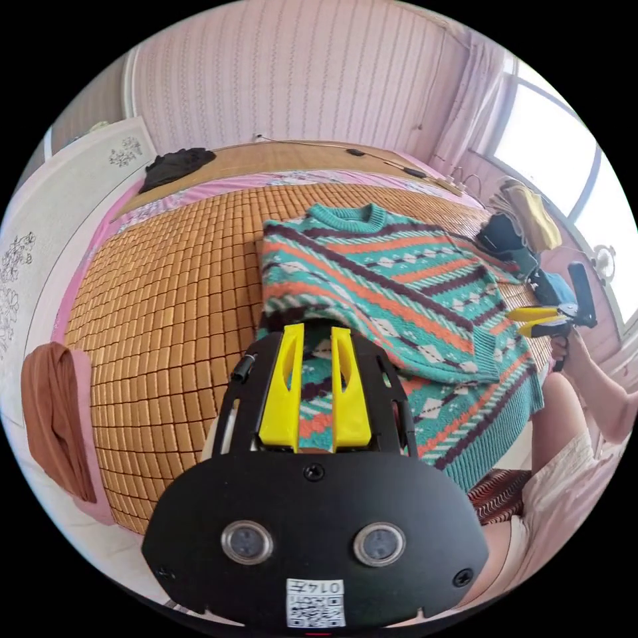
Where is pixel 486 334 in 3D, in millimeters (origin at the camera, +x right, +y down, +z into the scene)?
(325, 17, 285)

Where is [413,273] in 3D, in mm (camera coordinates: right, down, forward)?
(182, -105, 339)

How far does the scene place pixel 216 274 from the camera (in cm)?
29.8

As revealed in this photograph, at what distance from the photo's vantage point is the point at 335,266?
313mm

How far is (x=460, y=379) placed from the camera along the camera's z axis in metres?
0.237

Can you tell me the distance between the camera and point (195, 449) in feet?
0.558

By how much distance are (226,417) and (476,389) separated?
0.346 m

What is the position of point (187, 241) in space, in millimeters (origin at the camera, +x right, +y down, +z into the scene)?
(-313, -196, 341)

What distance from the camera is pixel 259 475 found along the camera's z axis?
43 mm

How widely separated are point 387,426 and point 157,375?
30.3 centimetres

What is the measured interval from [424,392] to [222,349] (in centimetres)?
28.5

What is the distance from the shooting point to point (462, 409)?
216mm

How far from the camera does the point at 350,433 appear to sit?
0.205ft

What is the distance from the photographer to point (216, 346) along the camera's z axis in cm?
23.8

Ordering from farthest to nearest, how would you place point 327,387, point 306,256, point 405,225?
point 405,225
point 306,256
point 327,387

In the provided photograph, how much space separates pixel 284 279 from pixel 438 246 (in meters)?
0.409

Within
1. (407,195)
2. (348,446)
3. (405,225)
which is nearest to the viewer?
(348,446)

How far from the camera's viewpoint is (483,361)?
260 millimetres

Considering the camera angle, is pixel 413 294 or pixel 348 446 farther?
pixel 413 294

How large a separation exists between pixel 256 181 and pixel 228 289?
518 mm

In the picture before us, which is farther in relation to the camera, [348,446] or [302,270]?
[302,270]

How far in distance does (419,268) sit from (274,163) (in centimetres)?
80.0

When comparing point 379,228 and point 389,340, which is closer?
point 389,340
